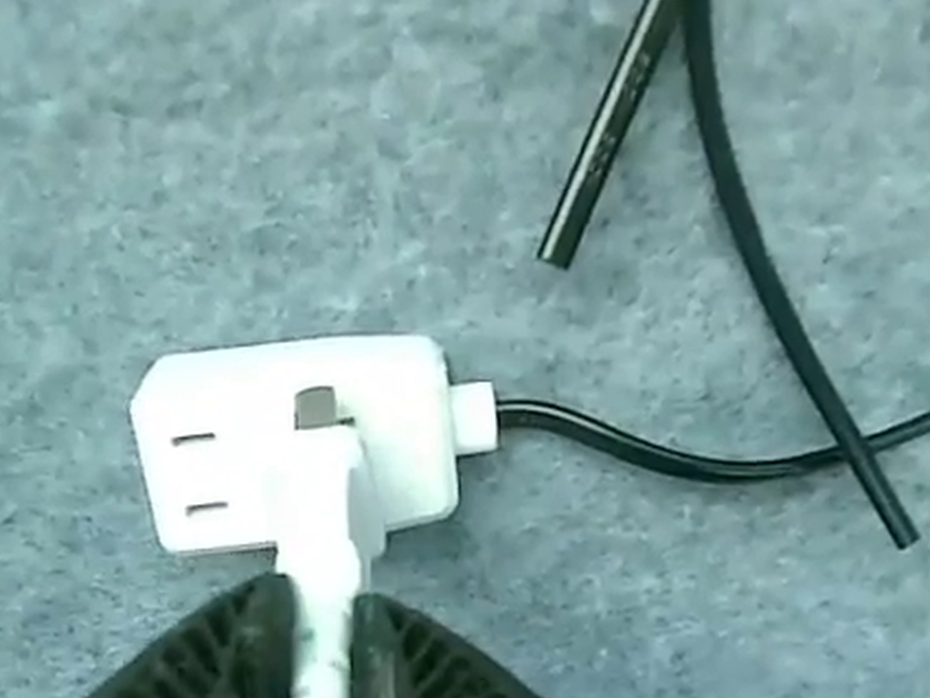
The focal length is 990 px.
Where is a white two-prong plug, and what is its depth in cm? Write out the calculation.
Location: (305, 446)
Edge pixels: (133, 423), (383, 547)
Size in the image = √((383 − 133)² + (547 − 423)²) = 279 px
True size ≈ 4.3 cm
Distance = focal length × true size / size in the image = 990 × 4.3 / 279 = 15.3 cm
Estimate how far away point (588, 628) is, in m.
0.186
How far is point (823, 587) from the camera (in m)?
0.181
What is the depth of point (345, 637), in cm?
12.9
